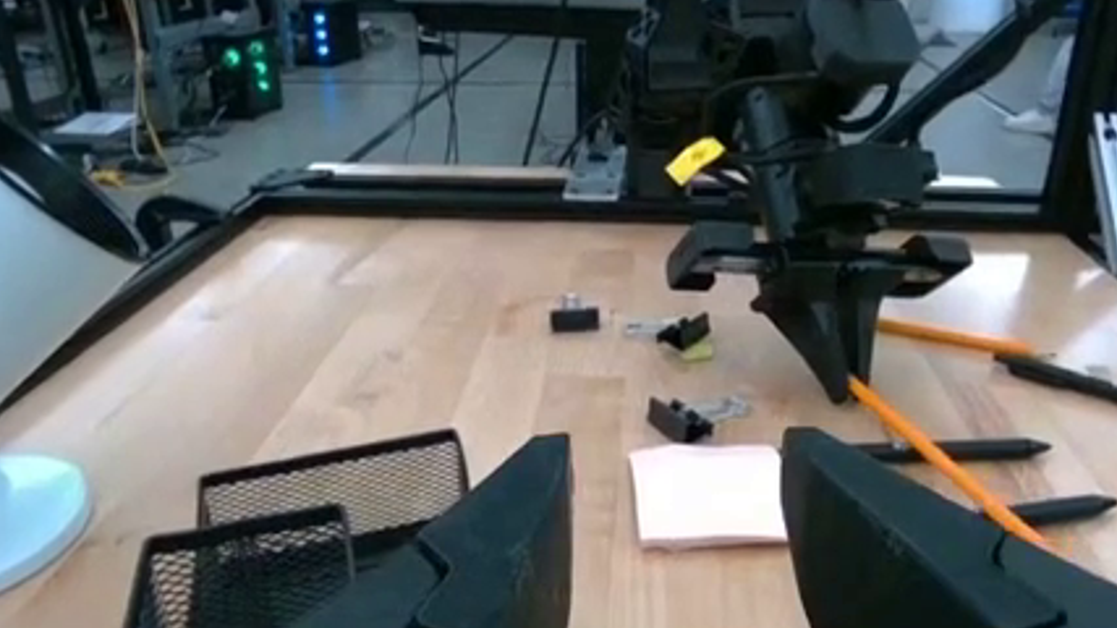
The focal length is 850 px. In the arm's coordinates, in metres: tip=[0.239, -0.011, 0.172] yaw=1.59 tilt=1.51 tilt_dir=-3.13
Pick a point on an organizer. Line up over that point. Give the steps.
Organizer: pixel (286, 532)
Spot straight below the gripper: below the image
Error right in the image ≈ -0.095 m
Error up in the image ≈ 0.101 m
Image right, in the arm's axes = (cos(yaw), sin(yaw)) = (cos(1.59), sin(1.59)) = (-0.019, 1.000)
Image up, in the arm's axes = (-sin(yaw), cos(yaw)) = (-1.000, -0.019)
Move = error right × image right + error up × image up = -0.095 × (-0.019, 1.000) + 0.101 × (-1.000, -0.019) = (-0.099, -0.097) m
New position = tip + move = (0.239, -0.011) + (-0.099, -0.097) = (0.140, -0.108) m
Length of the move = √((-0.099)² + (-0.097)²) = 0.139 m
Lined up already (within 0.02 m)? 0.139 ≥ 0.02, so no
